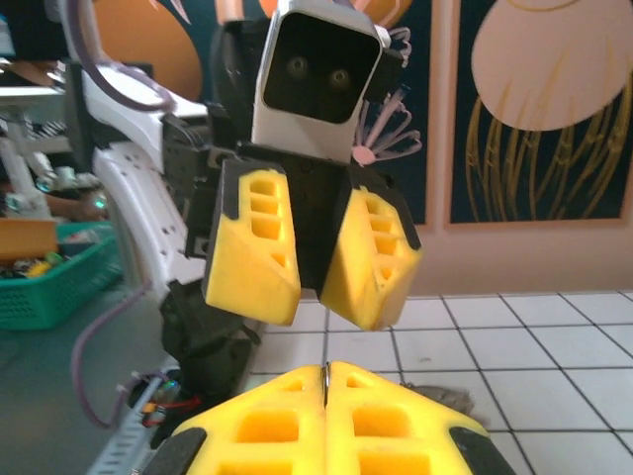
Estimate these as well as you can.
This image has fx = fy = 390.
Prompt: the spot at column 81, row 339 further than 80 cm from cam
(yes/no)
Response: no

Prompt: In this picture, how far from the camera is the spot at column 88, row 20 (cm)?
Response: 64.1 cm

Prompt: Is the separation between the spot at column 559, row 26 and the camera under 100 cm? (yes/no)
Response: yes

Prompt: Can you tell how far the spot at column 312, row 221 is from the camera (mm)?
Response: 193 mm

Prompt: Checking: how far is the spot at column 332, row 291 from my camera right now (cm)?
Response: 17.5 cm

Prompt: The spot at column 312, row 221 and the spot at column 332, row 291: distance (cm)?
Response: 3.8 cm

